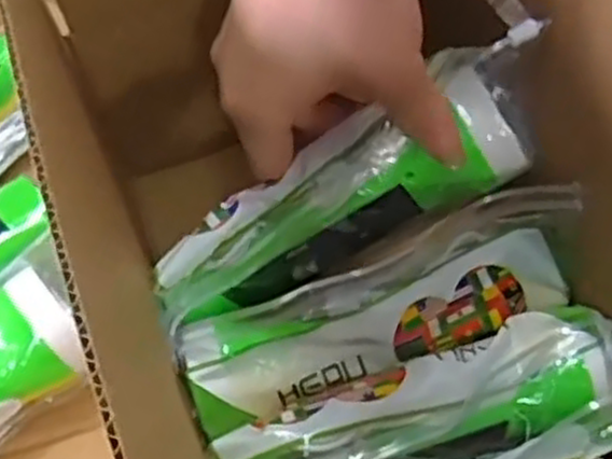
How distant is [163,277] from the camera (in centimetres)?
34.7

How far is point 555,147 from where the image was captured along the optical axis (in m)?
0.333

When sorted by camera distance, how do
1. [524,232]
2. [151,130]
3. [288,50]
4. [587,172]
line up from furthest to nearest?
1. [151,130]
2. [524,232]
3. [587,172]
4. [288,50]

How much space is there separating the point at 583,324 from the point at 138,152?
24.5 cm

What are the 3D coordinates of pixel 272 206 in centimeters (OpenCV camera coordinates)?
(-1.4, -1.0, 34.4)

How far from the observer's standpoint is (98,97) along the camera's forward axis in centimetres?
40.1

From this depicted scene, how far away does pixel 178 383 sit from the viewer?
350 mm

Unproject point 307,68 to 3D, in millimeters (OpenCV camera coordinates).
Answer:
(1, -52, 266)

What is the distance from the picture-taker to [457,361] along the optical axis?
32.9 centimetres

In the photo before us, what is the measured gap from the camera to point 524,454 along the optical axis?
0.993 ft

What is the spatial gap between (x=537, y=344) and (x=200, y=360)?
0.450 ft

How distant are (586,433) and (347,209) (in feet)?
0.425

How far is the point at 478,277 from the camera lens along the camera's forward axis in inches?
13.84

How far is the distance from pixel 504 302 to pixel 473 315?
0.050ft

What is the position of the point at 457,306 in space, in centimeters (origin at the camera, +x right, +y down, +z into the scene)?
(6.5, 3.3, 35.1)

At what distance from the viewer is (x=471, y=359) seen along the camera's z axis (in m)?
0.330

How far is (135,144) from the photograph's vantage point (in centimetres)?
43.9

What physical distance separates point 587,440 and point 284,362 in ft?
0.403

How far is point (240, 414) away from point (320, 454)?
0.154 feet

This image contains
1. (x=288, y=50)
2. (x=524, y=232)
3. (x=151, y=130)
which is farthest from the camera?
(x=151, y=130)

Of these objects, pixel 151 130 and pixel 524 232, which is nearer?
pixel 524 232

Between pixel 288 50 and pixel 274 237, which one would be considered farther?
pixel 274 237
